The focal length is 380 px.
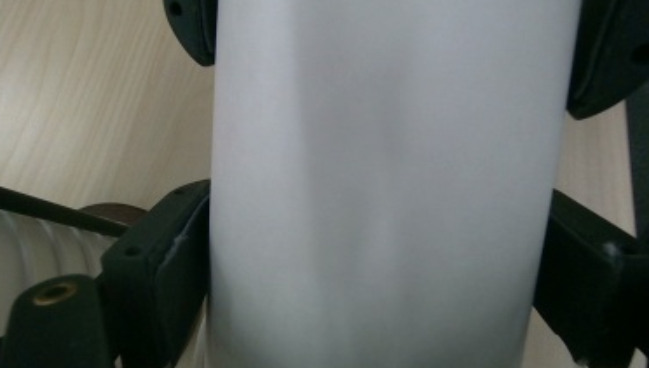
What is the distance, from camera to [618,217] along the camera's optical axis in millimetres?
194

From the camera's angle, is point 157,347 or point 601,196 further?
point 601,196

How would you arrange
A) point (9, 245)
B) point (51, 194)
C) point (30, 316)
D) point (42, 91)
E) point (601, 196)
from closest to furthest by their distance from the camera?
point (30, 316) < point (9, 245) < point (601, 196) < point (51, 194) < point (42, 91)

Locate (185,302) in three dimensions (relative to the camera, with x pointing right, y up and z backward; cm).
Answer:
(-2.5, -2.2, -6.9)

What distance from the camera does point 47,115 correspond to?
0.827ft

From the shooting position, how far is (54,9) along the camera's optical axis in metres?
0.28

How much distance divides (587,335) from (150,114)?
25.1cm

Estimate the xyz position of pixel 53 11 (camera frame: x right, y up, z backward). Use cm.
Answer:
(-20.4, 13.0, -27.9)

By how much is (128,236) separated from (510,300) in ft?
0.21

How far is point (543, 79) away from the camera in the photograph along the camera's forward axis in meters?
0.05

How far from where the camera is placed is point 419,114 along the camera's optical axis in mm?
52

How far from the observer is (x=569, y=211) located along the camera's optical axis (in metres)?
0.07

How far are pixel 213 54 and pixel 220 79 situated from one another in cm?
2.0

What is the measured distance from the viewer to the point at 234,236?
0.06 m

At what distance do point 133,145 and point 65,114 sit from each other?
0.192 feet

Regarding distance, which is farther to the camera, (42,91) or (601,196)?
(42,91)

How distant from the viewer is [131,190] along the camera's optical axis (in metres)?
0.23
